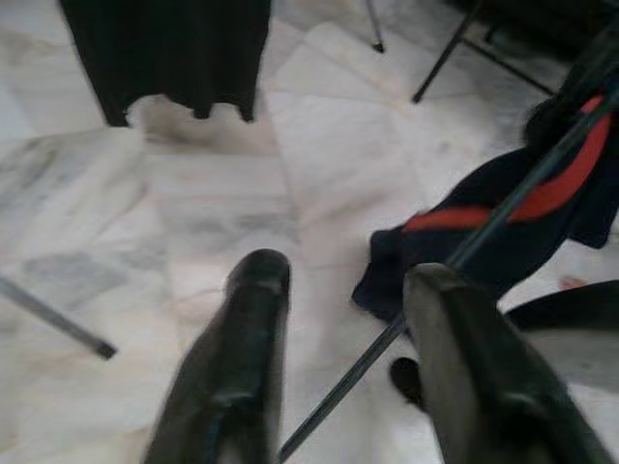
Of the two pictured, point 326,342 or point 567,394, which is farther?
point 326,342

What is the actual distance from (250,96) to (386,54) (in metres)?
0.565

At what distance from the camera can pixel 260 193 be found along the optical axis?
893mm

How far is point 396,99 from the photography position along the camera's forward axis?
106.9cm

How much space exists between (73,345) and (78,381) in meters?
0.067

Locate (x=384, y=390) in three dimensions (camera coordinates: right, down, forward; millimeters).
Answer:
(134, 295, 733)

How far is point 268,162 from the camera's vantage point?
3.055 ft

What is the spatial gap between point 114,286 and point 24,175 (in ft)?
1.171

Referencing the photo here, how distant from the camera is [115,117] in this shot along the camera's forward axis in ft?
2.483

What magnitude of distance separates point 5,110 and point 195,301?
0.687 meters

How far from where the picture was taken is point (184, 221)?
0.851 meters

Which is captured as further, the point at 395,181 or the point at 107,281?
the point at 395,181

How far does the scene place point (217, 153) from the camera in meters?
0.931

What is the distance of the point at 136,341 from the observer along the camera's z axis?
0.734 m

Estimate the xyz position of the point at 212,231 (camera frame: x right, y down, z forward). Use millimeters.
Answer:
(-215, -2, 845)

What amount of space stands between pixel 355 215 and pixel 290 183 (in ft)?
0.547

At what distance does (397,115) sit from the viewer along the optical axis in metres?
1.042

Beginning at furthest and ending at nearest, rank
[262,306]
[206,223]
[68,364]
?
[206,223]
[68,364]
[262,306]

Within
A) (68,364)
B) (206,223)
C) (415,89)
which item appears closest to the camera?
(68,364)

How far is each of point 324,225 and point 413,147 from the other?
1.084 ft

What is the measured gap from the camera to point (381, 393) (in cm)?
72.9

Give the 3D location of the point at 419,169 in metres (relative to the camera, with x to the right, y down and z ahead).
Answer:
(0.263, -0.154, 0.968)

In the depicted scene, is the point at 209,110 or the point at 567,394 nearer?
the point at 567,394
